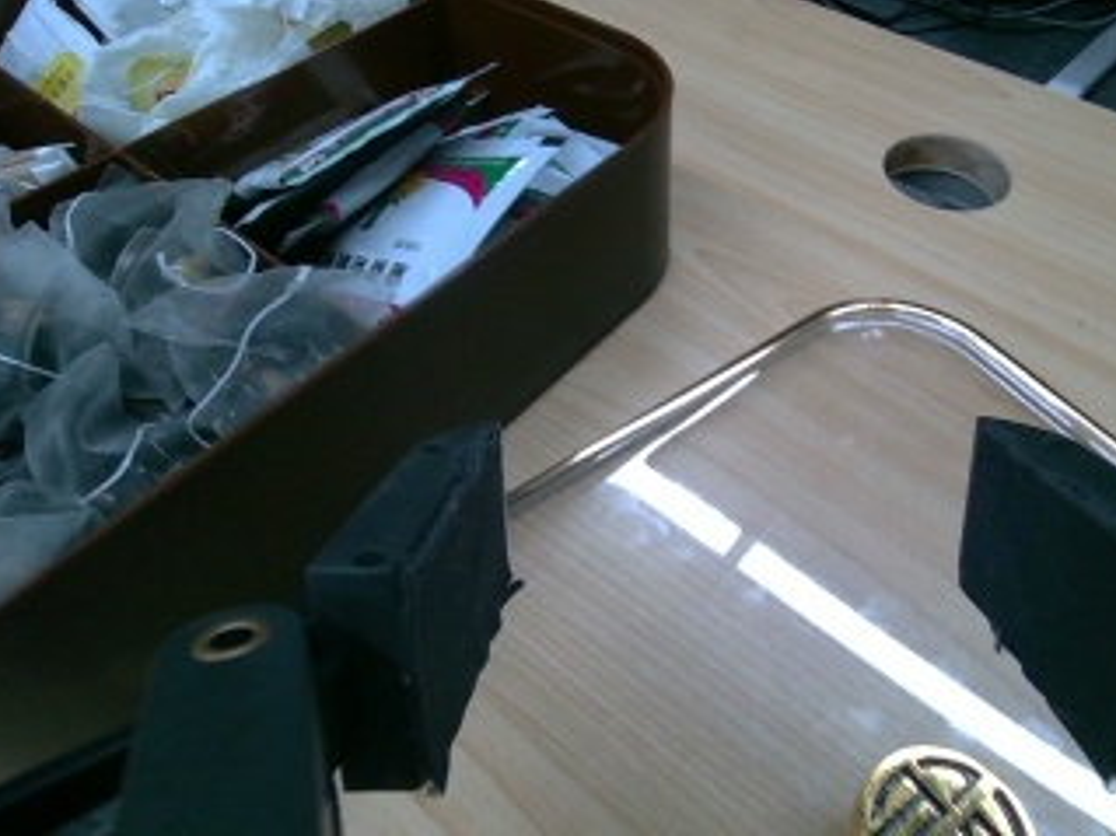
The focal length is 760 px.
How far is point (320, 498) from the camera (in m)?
0.176
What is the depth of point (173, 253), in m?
0.188
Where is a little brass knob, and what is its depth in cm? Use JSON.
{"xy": [942, 788], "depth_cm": 14.3}
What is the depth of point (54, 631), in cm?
13.7
